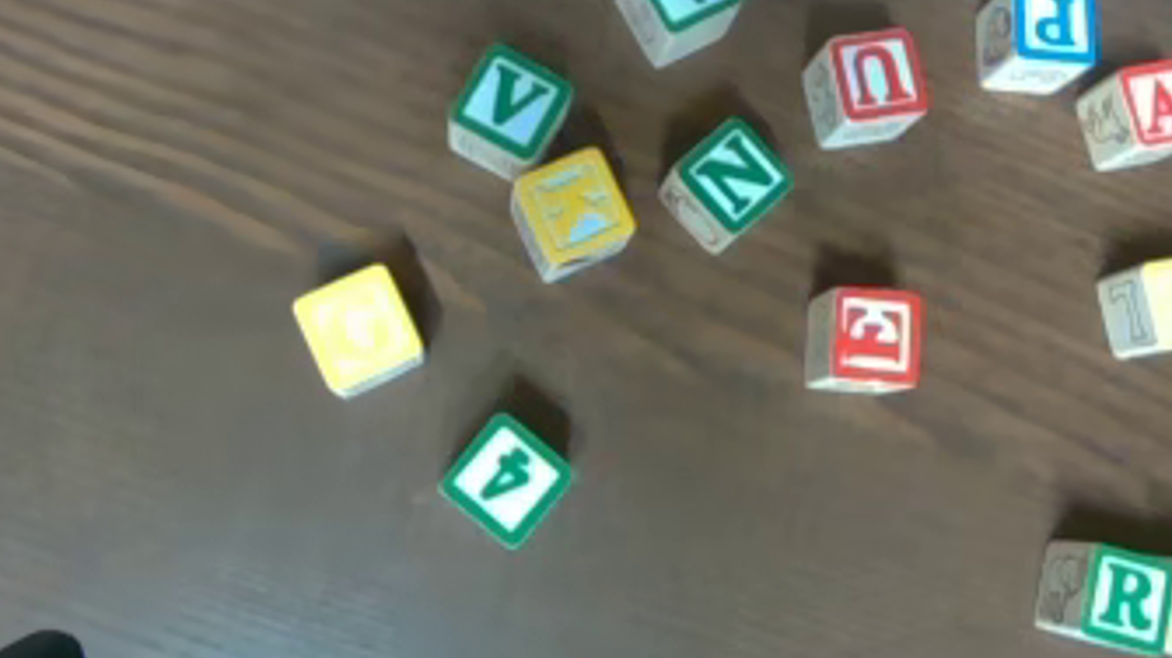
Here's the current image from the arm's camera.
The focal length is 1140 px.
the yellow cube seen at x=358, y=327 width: 31 mm.
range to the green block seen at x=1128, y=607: 361 mm.
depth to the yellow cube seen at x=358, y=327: 341 mm.
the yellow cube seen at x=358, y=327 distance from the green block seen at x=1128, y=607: 257 mm.
